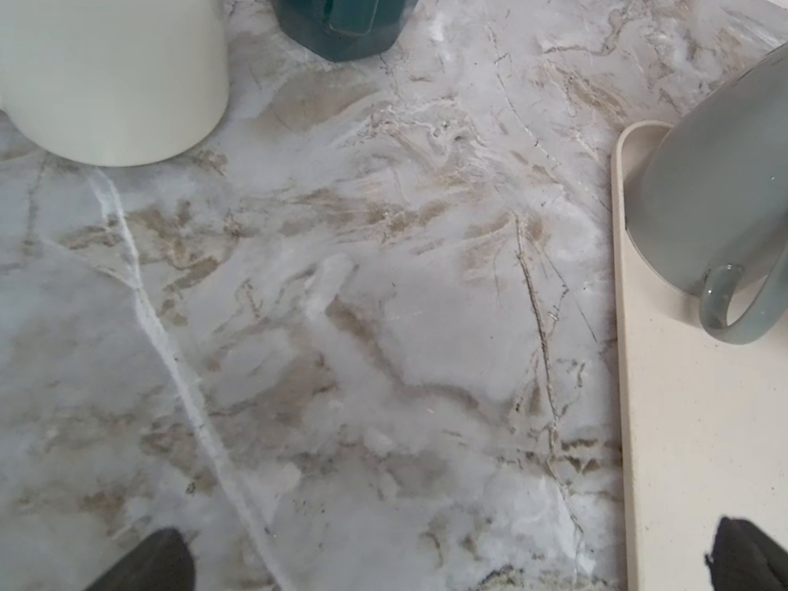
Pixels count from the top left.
Rotate the picture so its right edge becomes the top. Is the mug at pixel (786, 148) now below or above the marble?
(A) below
(B) above
=> B
After flipping this image so left swaps with right, is the mug on the left or right?
(A) left
(B) right
=> A
Do you disagree or agree: the gripper isn't to the left of the marble in the wrist camera image.
(A) disagree
(B) agree
=> B
